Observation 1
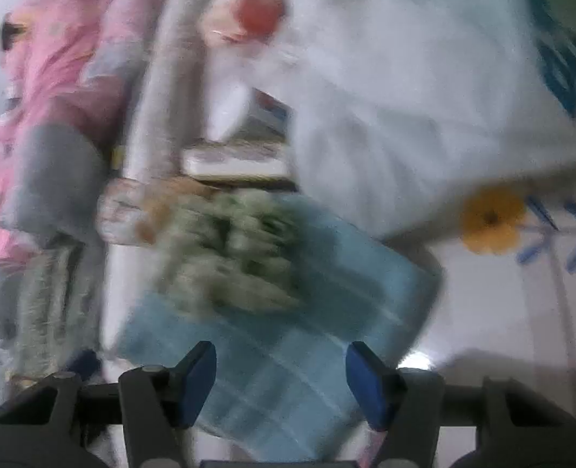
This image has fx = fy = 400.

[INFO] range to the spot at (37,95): 118.2 cm
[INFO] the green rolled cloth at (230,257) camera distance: 19.3 cm
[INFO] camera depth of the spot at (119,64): 67.7 cm
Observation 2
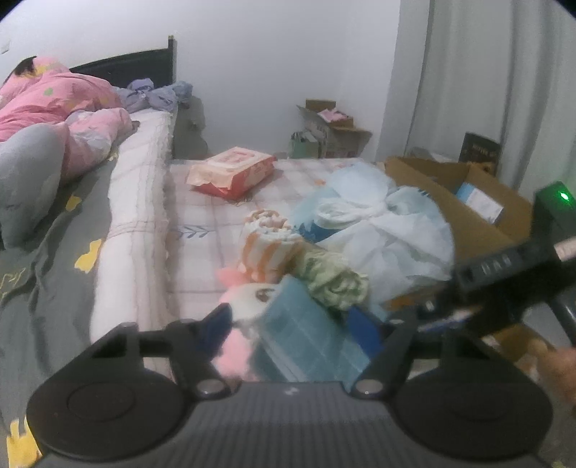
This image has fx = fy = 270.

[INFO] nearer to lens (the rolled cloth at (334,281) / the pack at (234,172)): the rolled cloth
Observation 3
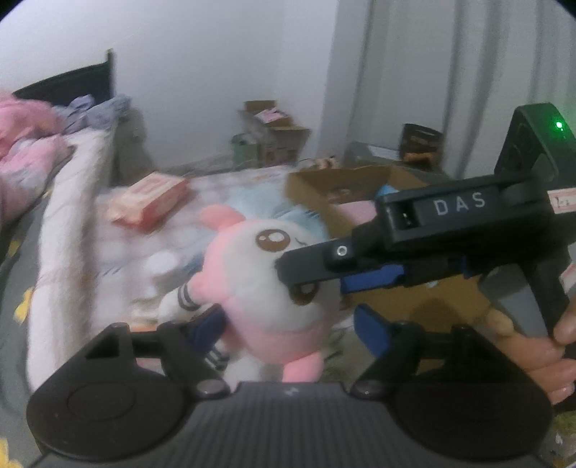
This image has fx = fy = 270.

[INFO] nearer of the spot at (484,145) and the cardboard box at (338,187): the cardboard box at (338,187)
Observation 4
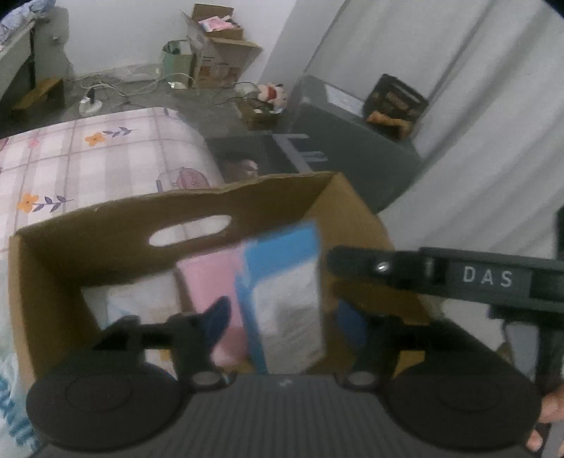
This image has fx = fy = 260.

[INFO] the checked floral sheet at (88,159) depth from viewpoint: 27.0 cm
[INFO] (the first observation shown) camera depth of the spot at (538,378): 13.8 cm
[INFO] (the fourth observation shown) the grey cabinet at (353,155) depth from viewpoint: 94.6 cm
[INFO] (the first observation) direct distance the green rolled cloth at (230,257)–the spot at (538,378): 15.2 cm
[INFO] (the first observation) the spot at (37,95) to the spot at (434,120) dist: 148.6 cm
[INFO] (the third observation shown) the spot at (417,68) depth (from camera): 124.3 cm
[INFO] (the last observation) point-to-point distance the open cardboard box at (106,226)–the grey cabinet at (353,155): 93.4 cm
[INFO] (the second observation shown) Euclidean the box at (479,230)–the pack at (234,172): 41.3 cm
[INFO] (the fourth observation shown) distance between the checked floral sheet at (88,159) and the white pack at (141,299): 24.0 cm
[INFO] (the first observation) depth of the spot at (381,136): 16.1 cm
